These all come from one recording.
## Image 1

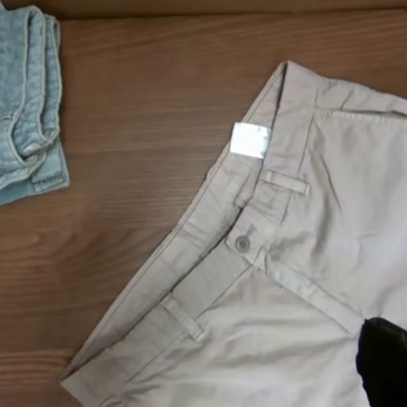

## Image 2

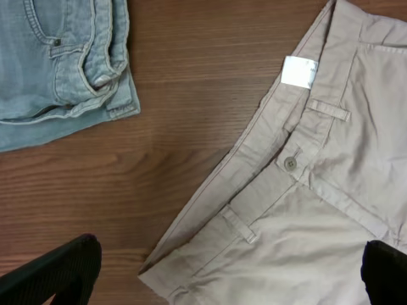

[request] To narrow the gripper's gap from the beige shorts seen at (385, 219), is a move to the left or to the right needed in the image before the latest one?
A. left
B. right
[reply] B
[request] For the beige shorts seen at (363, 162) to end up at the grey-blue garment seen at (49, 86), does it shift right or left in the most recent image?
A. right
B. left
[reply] B
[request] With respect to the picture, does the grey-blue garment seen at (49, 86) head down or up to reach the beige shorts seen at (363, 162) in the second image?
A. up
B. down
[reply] B
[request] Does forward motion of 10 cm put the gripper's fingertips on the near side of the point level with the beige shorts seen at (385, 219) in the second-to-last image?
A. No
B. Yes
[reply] B
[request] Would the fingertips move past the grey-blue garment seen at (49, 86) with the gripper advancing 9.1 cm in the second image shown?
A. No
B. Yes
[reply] A
